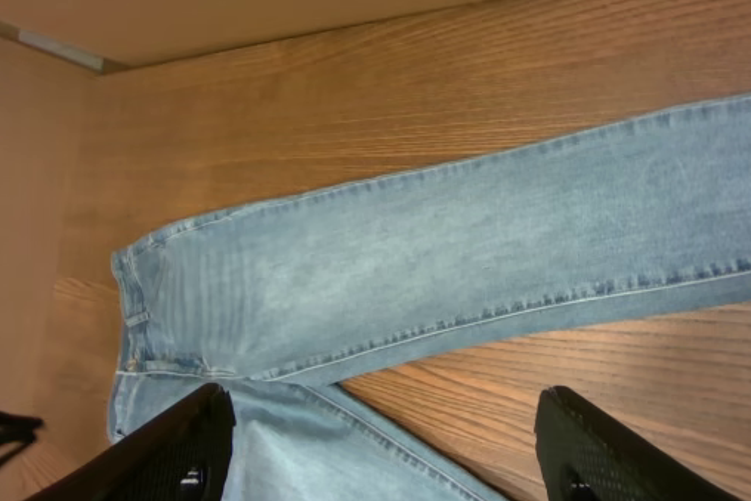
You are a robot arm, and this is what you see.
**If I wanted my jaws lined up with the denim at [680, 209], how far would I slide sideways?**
From here, 0.23 meters right.

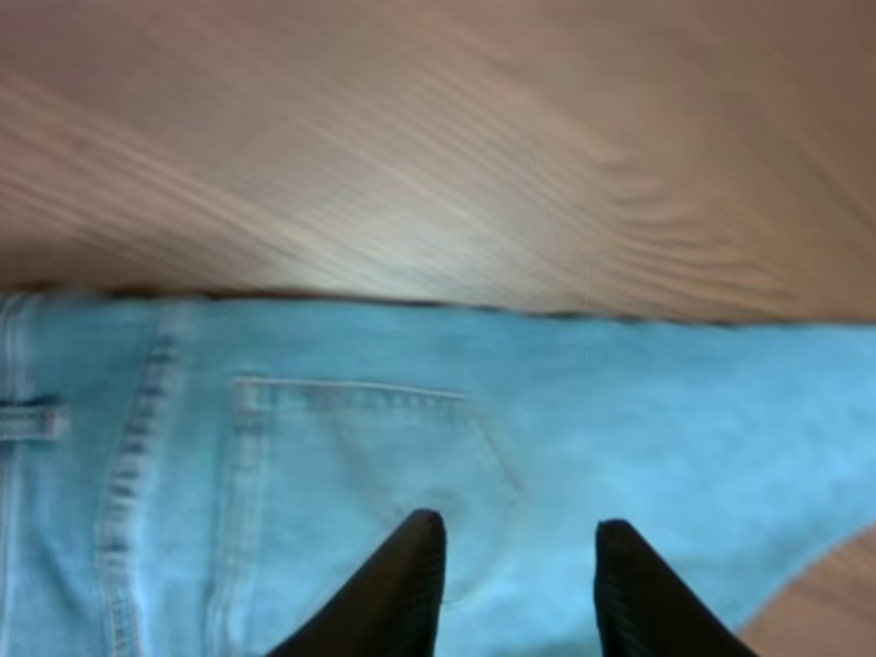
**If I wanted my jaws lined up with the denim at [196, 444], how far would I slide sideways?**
From here, 0.14 meters left.

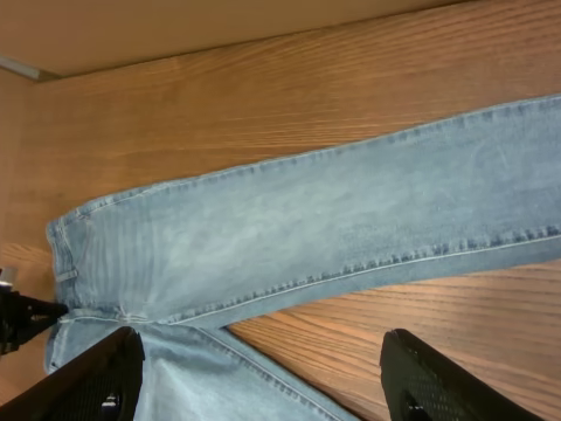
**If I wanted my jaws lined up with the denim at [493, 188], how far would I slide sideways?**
From here, 0.23 meters right.

